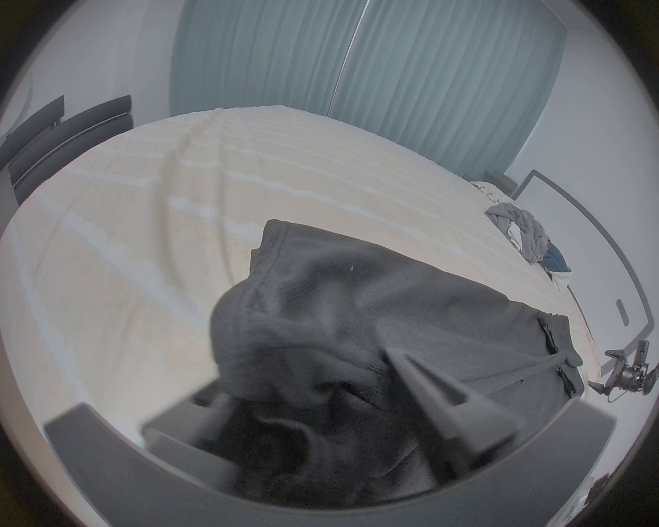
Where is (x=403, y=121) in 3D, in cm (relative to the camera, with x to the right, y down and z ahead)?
(57.9, -109.9, 107.6)

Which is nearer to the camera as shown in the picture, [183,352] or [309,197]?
[183,352]

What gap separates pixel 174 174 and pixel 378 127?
150.5 centimetres

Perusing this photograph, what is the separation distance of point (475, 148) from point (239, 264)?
191.8 cm

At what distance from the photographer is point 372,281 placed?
13.0cm

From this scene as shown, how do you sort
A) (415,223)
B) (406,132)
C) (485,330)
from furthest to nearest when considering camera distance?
(406,132) → (415,223) → (485,330)

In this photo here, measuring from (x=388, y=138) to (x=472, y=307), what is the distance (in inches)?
59.93

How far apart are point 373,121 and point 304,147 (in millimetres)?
1270

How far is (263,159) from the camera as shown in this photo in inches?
8.41

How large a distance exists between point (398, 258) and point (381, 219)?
0.197 feet

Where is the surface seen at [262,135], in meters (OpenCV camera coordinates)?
(-0.130, -0.254, 0.293)

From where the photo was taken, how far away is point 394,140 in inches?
47.25

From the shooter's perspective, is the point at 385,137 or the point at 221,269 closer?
the point at 221,269

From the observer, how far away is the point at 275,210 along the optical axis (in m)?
0.147

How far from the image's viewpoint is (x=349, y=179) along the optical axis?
24.4 cm

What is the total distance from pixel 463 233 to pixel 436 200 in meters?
0.106

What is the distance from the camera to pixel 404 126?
3.620 ft

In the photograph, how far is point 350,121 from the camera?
115.1 centimetres

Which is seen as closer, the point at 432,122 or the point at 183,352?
the point at 183,352

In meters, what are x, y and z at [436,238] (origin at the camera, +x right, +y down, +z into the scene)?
(0.141, -0.032, 0.208)

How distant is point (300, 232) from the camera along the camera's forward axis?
136 mm

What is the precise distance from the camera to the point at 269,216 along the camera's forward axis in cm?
13.9

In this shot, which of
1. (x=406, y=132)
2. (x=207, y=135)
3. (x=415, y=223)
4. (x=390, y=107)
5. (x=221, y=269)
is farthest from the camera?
(x=406, y=132)
